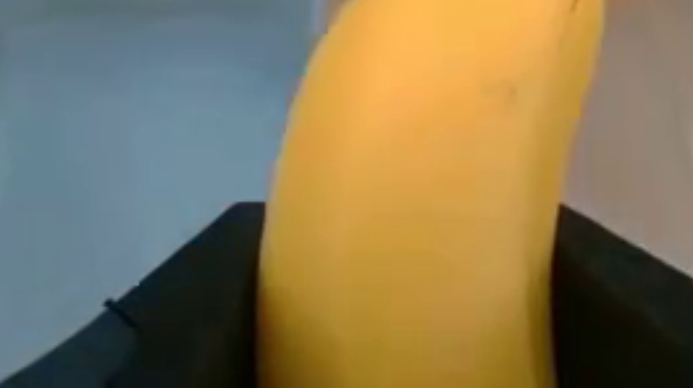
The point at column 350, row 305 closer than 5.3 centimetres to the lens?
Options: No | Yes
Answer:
No
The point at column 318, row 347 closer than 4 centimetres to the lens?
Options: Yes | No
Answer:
No
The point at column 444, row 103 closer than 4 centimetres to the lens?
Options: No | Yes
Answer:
No
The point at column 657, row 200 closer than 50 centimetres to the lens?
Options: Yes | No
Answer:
Yes
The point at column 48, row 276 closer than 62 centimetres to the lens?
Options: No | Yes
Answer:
Yes
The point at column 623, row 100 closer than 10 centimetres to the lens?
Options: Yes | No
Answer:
No
